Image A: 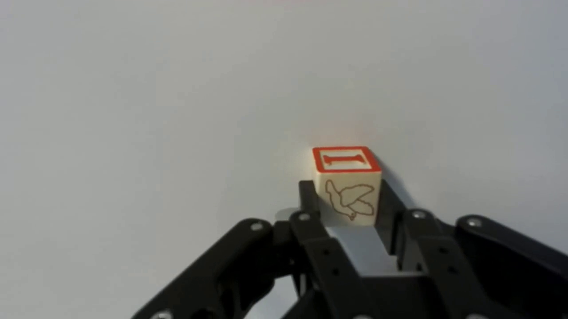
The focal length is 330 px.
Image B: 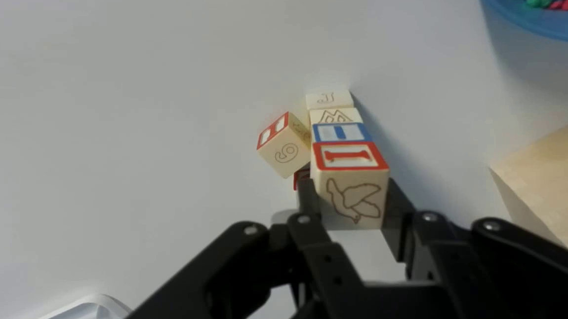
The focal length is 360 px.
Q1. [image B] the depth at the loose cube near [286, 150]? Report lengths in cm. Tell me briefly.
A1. The loose cube near [286, 150] sits 24.6 cm from the camera.

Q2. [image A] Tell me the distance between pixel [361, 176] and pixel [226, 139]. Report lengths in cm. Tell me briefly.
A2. The 3D distance between pixel [361, 176] and pixel [226, 139] comes to 7.0 cm.

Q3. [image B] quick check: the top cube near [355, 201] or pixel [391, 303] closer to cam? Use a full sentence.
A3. Between the top cube near [355, 201] and pixel [391, 303], the one more in the foreground is pixel [391, 303].

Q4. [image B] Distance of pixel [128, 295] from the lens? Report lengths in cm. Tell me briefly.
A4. Along the camera's viewing axis, pixel [128, 295] is 36.0 cm out.

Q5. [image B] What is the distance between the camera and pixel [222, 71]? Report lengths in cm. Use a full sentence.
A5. Relative to the camera, pixel [222, 71] sits at a depth of 25.0 cm.

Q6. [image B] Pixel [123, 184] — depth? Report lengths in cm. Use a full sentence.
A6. Seen from the camera, pixel [123, 184] lies at a depth of 29.6 cm.

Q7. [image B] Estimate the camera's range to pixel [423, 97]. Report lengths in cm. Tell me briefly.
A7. The distance between the lens and pixel [423, 97] is 25.6 cm.

